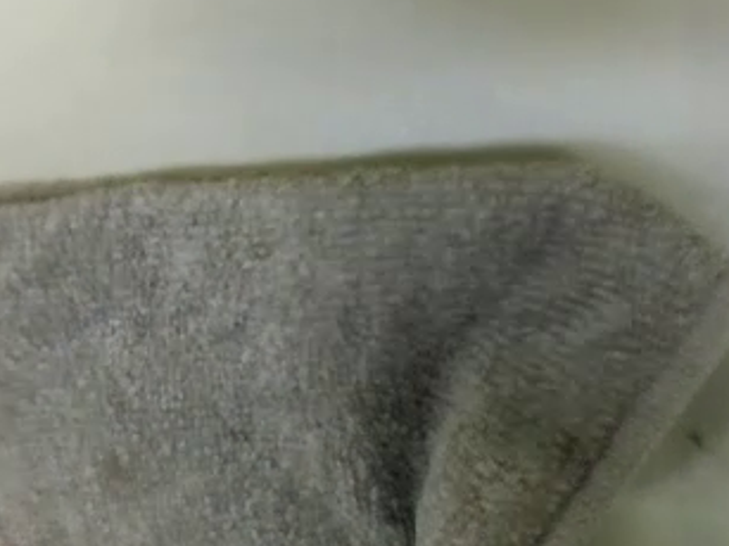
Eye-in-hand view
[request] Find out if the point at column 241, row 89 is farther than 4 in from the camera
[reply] Yes.
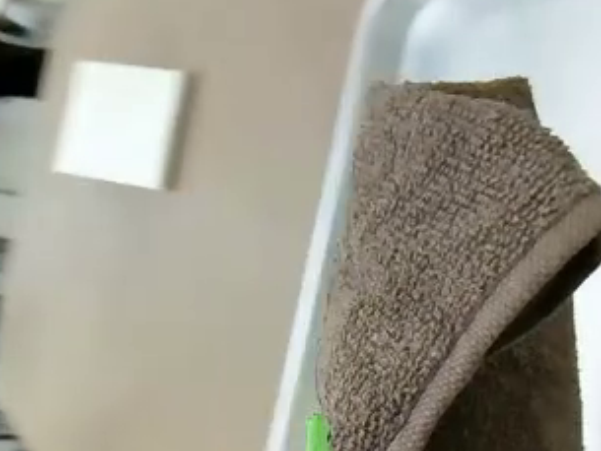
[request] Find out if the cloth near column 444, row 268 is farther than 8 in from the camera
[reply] No.
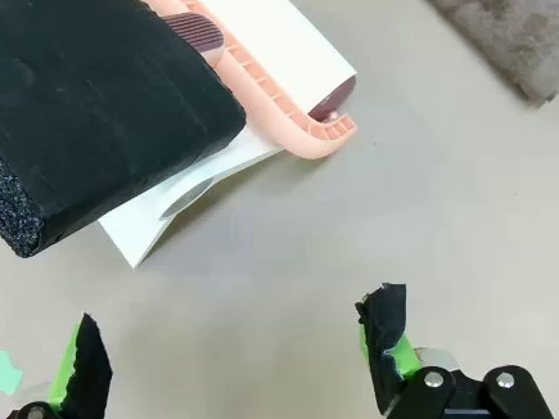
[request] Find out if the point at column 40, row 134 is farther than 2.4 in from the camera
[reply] Yes.
